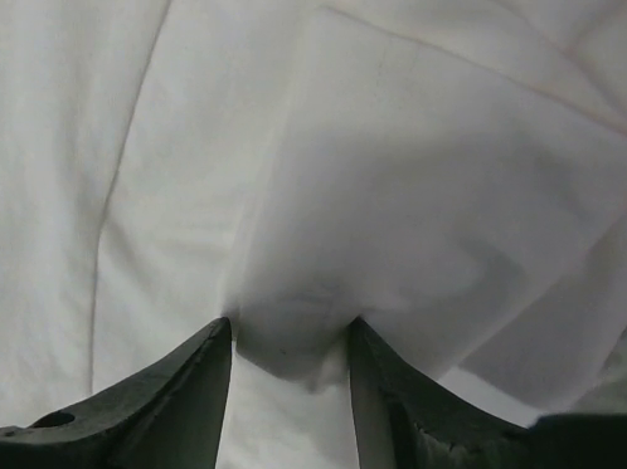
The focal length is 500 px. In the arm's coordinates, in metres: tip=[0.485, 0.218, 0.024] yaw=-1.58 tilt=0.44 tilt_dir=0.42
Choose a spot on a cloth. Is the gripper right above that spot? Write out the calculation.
Cloth: pixel (422, 184)
Where the gripper would land: (288, 330)
Error right in the image ≈ 0.035 m
Error up in the image ≈ 0.046 m
Image right, in the arm's axes = (cos(yaw), sin(yaw)) = (cos(-1.58), sin(-1.58)) = (-0.009, -1.000)
Image up, in the arm's axes = (-sin(yaw), cos(yaw)) = (1.000, -0.009)
Move = error right * image right + error up * image up = 0.035 * (-0.009, -1.000) + 0.046 * (1.000, -0.009) = (0.046, -0.035) m
New position = tip + move = (0.485, 0.218) + (0.046, -0.035) = (0.531, 0.183) m
Distance to move = sqrt(0.046^2 + (-0.035)^2) = 0.058 m
Lined up (within 0.02 m)? 0.058 >= 0.02, so no
